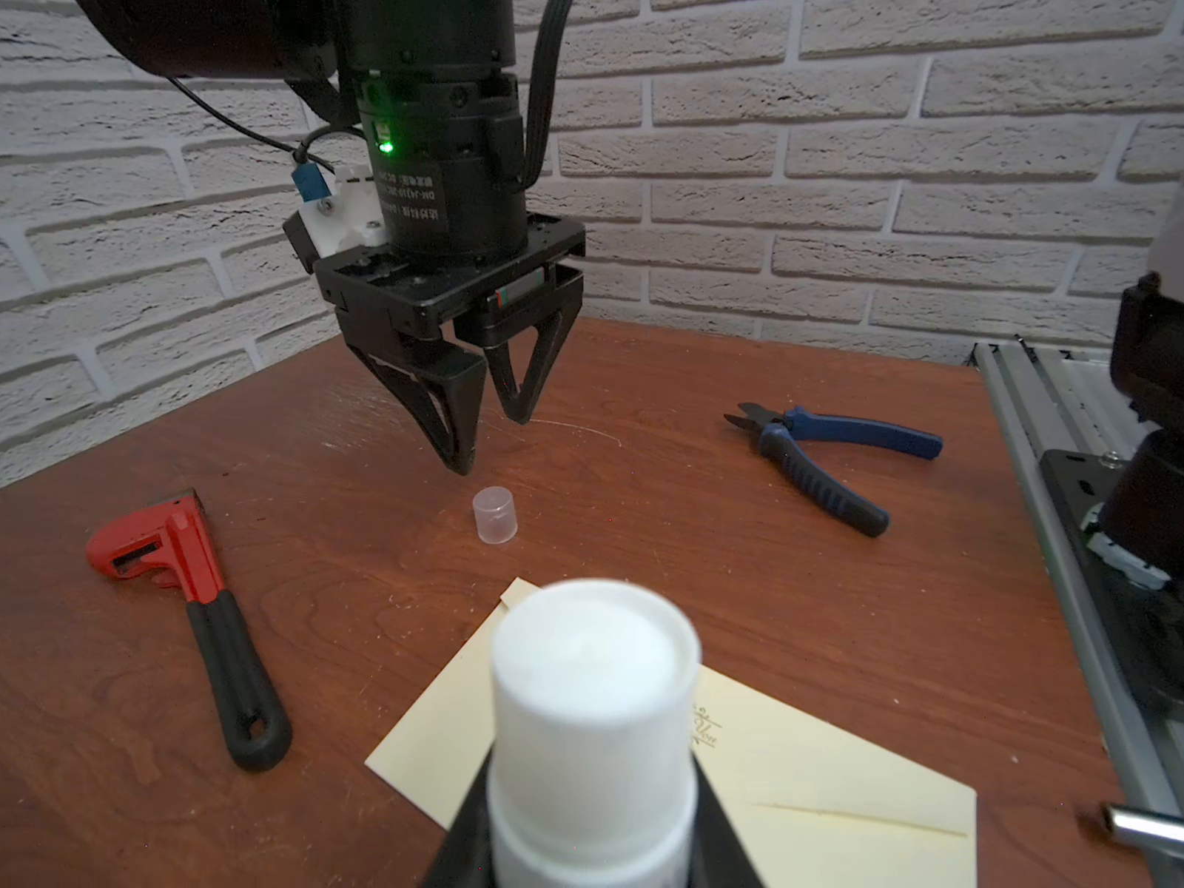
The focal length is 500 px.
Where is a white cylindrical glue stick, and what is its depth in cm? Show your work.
Location: (570, 827)
Endpoints: (497, 732), (690, 736)
Size in pixels = √((690 − 497)² + (736 − 732)²) = 193 px
Real size ≈ 2.3 cm
Distance from the camera = focal length × real size / size in pixels = 500 × 2.3 / 193 = 6.0 cm
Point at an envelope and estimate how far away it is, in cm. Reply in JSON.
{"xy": [842, 815], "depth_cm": 19.2}
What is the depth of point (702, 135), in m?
0.540
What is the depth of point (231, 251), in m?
0.551
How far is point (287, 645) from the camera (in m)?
0.267
